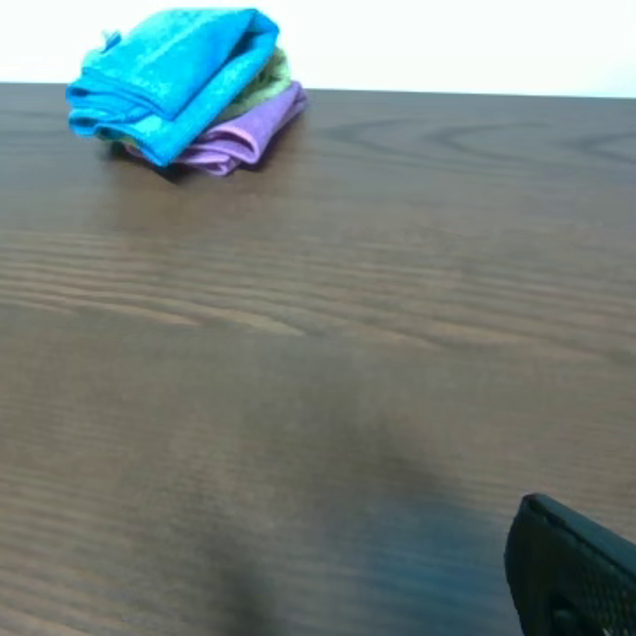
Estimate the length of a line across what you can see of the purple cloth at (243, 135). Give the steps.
Physical size ≈ 3.6 cm
Edges: (234, 118), (257, 160)
Size in the image = √((257 − 234)² + (160 − 118)²) = 48 px
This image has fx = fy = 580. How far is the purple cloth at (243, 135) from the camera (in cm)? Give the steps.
Depth = focal length × physical size / size in the image = 580 × 3.6 / 48 = 43.5 cm
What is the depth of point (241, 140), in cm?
44.7
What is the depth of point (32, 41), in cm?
62.8
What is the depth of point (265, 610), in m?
0.219
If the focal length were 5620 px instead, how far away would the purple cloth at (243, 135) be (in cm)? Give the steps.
Depth = focal length × physical size / size in the image = 5620 × 3.6 / 48 = 421.5 cm
